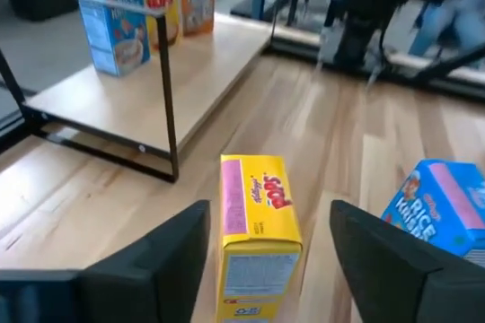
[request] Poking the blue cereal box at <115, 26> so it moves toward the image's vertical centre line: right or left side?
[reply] left
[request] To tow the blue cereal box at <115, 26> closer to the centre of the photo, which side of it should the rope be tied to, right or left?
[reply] right
